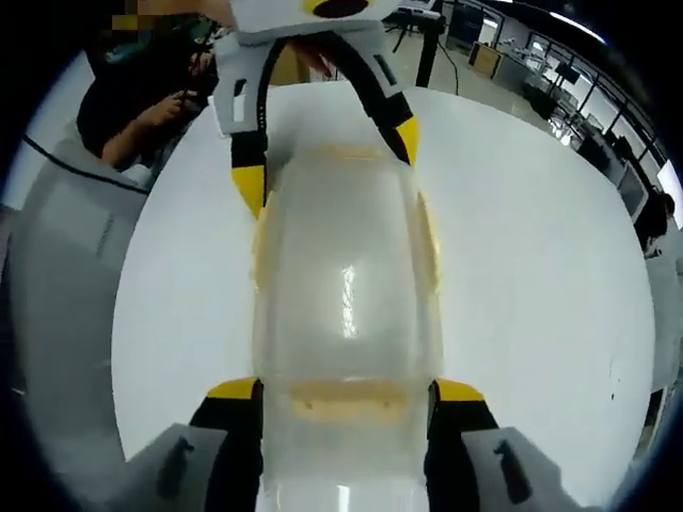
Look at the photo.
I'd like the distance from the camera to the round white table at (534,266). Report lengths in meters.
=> 0.144 meters
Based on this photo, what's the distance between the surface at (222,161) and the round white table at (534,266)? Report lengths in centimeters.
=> 31.2 centimeters
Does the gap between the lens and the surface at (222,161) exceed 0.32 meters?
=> no
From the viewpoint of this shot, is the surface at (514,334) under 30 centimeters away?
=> yes
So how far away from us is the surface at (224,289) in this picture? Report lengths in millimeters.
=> 138 millimeters
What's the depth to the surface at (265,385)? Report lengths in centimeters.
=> 11.6 centimeters
